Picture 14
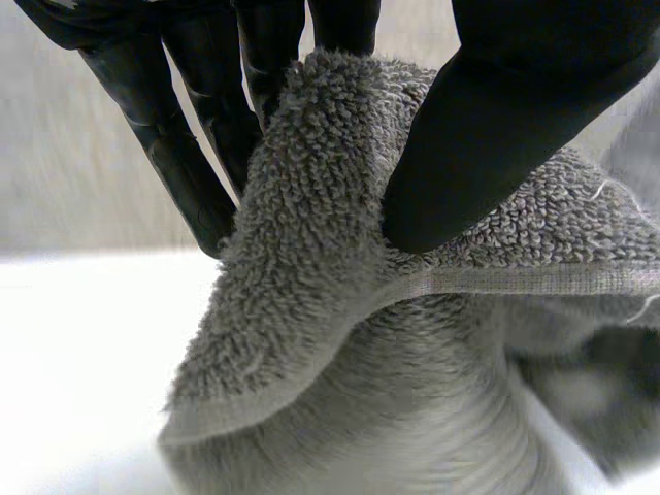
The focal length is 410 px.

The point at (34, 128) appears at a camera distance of 53.7 centimetres.
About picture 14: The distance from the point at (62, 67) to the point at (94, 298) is 31.7 centimetres.
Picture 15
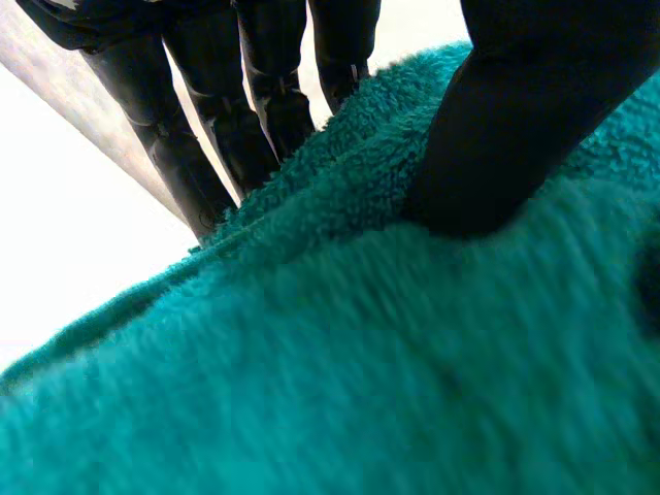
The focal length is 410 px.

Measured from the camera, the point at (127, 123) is 48.0 centimetres away.
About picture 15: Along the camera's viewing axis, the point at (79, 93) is 46.2 centimetres out.
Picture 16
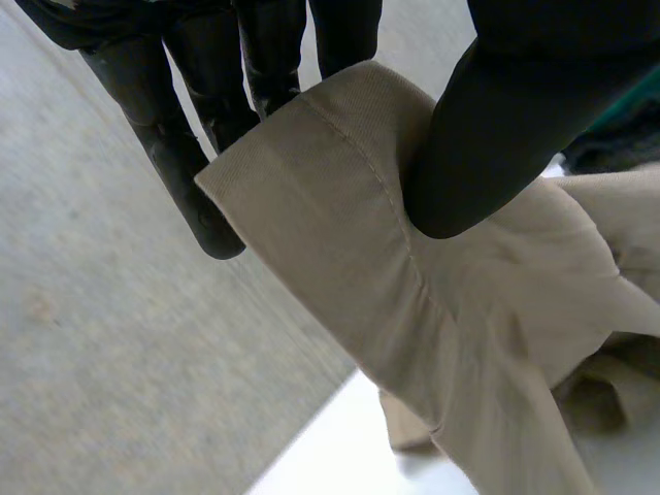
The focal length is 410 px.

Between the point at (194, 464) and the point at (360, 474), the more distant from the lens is the point at (194, 464).
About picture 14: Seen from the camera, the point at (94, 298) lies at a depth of 46.9 centimetres.
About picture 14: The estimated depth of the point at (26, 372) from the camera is 35.2 centimetres.
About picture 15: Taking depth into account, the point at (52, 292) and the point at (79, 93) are 22.9 centimetres apart.
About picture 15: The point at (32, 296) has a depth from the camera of 42.1 centimetres.
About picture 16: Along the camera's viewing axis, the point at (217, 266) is 66.2 centimetres out.
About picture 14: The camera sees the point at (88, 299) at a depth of 46.4 centimetres.
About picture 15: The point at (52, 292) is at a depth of 43.1 centimetres.
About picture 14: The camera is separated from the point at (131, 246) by 63.6 centimetres.
